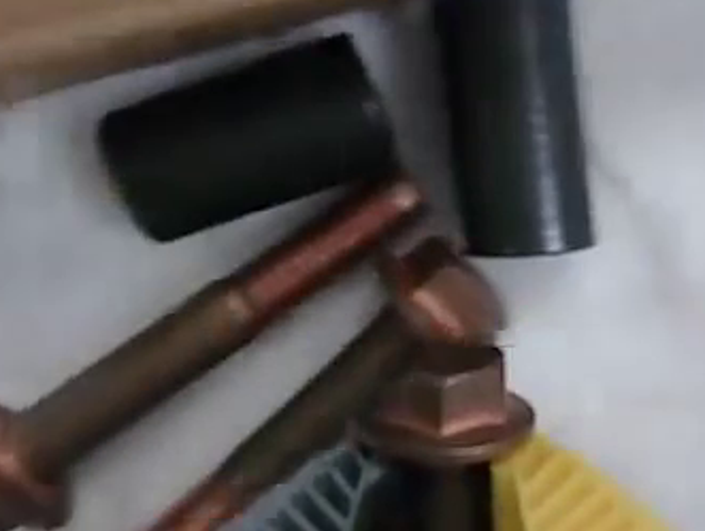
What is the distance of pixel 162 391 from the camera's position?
145 millimetres

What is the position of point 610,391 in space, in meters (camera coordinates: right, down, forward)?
(0.039, 0.019, 0.144)

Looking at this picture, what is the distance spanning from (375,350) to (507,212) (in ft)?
0.097

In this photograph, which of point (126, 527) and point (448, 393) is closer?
point (448, 393)

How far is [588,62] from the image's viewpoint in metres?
0.144

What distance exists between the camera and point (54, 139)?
15.3 centimetres

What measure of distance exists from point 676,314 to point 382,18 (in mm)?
64

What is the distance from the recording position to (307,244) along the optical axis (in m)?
0.144

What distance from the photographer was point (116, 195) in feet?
0.499

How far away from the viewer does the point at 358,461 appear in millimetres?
116

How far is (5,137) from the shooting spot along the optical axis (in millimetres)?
154

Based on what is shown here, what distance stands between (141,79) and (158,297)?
0.107 ft

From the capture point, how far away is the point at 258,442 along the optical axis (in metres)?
0.147

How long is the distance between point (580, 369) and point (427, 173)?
0.038 metres

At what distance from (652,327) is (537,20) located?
0.049 m

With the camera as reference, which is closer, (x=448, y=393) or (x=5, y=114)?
(x=448, y=393)

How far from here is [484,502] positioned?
0.370 ft

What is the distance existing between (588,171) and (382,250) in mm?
34

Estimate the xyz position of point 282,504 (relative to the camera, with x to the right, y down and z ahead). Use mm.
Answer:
(-8, 26, 108)

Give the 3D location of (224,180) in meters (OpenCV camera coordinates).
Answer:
(-0.017, -0.012, 0.136)
